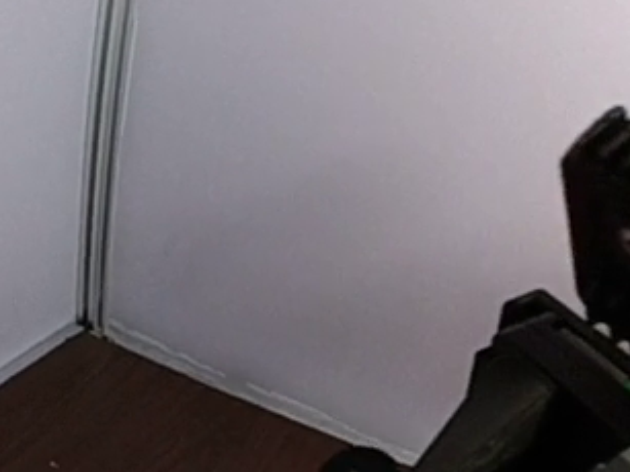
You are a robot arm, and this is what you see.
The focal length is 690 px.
Compute the depth of point <87, 255> in camera coordinates. Measure in cm. Answer: 86.7 cm
how far away is point <401, 386> from point <616, 40>
Measure in cm. Answer: 43.5 cm
What's the camera depth reading for point <614, 189> in cm? Answer: 11.6 cm
Please give distance of point <553, 183> from point <614, 189>. Measure in cm. Answer: 55.5 cm
I'm trying to figure out how much farther back point <401, 386> is than point <616, 40>. Any idea in cm? Answer: 18.0 cm
How far off is point <144, 89> from whoever took this picture in cm? Answer: 79.0 cm
i need the depth for point <553, 183>
Measure in cm. Answer: 64.1 cm
